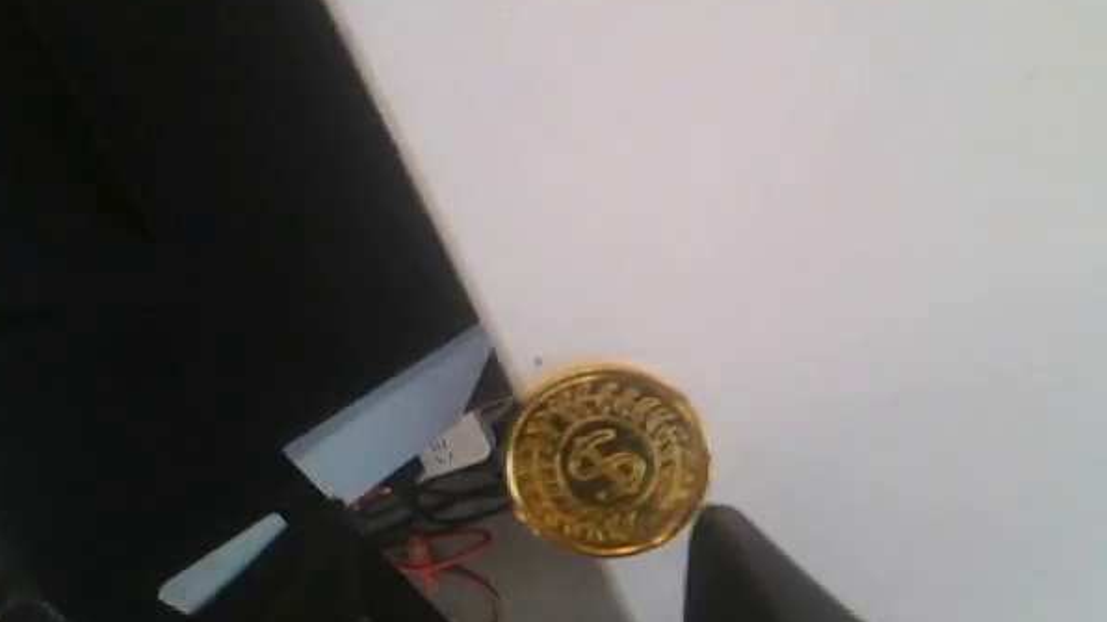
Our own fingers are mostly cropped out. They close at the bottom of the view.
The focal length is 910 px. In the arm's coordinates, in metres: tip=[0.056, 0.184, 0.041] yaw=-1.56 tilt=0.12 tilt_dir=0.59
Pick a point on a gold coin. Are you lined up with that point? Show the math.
Gold coin: pixel (606, 461)
Where the gripper would land: (529, 508)
Gap right in the picture ≈ 0.012 m
Gap up in the picture ≈ 0.008 m
Picture right, in the arm's axes = (cos(yaw), sin(yaw)) = (cos(-1.56), sin(-1.56)) = (0.011, -1.000)
Picture up, in the arm's axes = (-sin(yaw), cos(yaw)) = (1.000, 0.011)
Move = gap right × picture right + gap up × picture up = 0.012 × (0.011, -1.000) + 0.008 × (1.000, 0.011) = (0.008, -0.012) m
Goal = tip + move = (0.056, 0.184) + (0.008, -0.012) = (0.064, 0.172) m
Length of the move = √(0.008² + (-0.012)²) = 0.014 m
Lined up (within 0.02 m)? 0.014 < 0.02, so yes
